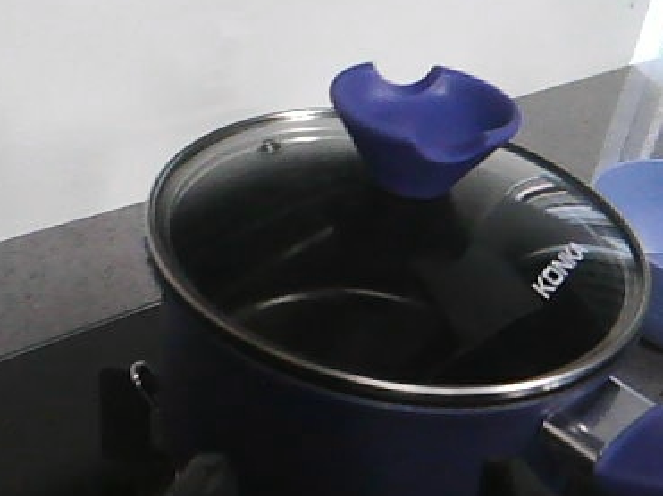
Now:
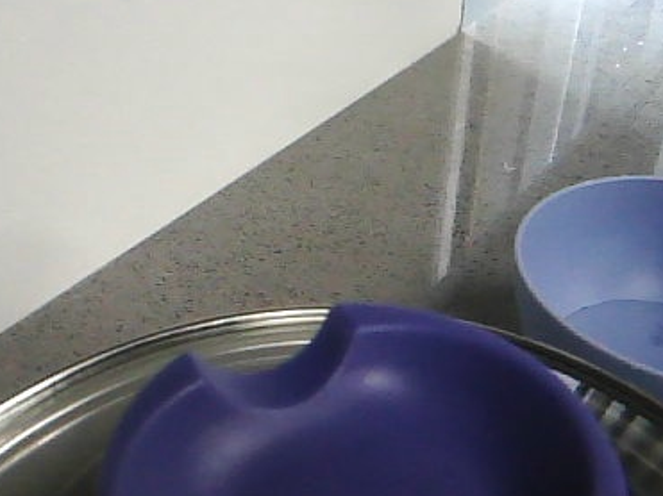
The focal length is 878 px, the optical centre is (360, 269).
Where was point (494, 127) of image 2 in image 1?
[629, 135]
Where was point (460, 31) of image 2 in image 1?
[630, 64]
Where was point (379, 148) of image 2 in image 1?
[531, 128]
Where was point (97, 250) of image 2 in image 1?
hidden
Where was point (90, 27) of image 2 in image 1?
out of view
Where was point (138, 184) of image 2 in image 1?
hidden
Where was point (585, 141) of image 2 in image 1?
out of view
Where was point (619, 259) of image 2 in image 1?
out of view
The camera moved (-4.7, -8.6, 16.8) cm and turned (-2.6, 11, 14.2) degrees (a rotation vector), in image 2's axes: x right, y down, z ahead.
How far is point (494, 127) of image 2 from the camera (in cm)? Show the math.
Match in image 1: (629, 135)
Lens distortion: small
With the camera's turn undone = (629, 135) rotated by (2.6, -11, -14.2) degrees = (412, 60)
Shift in x = 412 - 494 = -82 px
Pixels from centre = 412 - 360 = 52 px
Depth = (focal length * move right - pixels from centre * move ahead) / shift = (878 * (-4.7) - 52 * 16.8) / (-82) = (-4126.6 - 873.6) / (-82) = -5000.2 / (-82) = 61.0 cm
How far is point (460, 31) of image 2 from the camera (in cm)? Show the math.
Match in image 1: (630, 64)
Lens distortion: small
With the camera's turn undone = (630, 64) rotated by (2.6, -11, -14.2) degrees = (396, -9)
Shift in x = 396 - 460 = -64 px
Pixels from centre = 396 - 360 = 36 px
Depth = (focal length * move right - pixels from centre * move ahead) / shift = (878 * (-4.7) - 36 * 16.8) / (-64) = (-4126.6 - 604.8) / (-64) = -4731.4 / (-64) = 73.9 cm
